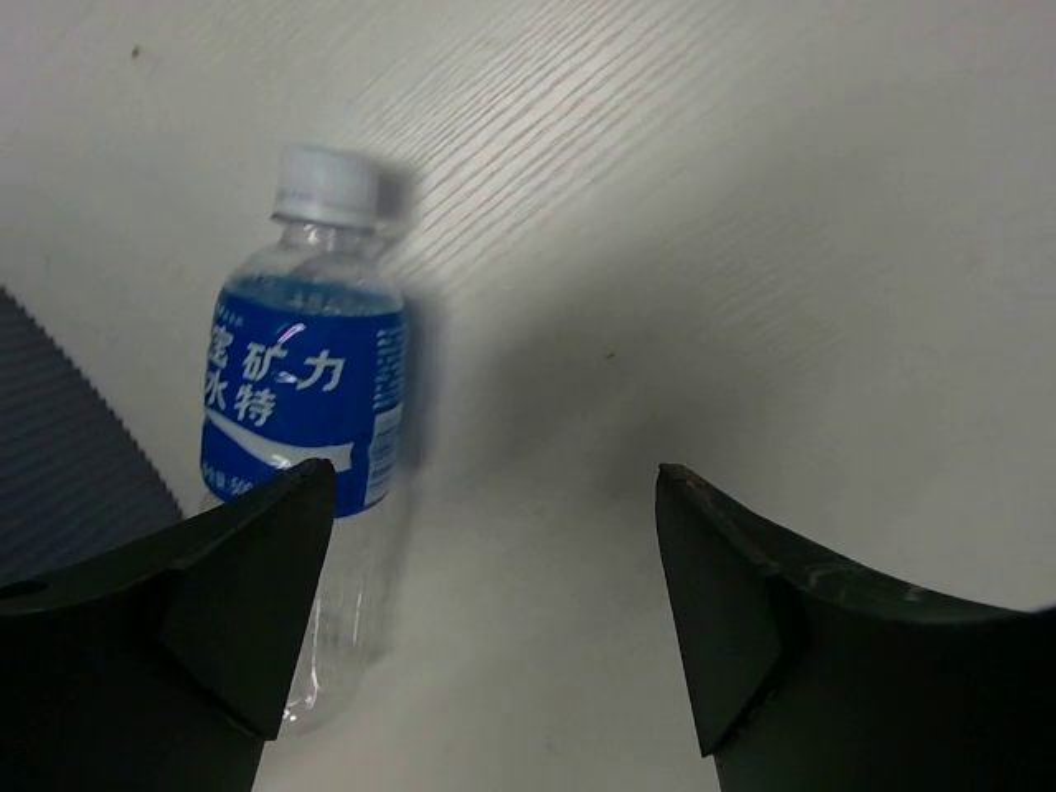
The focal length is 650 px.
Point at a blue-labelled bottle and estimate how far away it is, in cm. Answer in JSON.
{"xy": [309, 334], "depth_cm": 19.2}
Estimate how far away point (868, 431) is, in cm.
24.4
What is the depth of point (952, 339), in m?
0.232
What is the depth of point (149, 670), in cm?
7.7
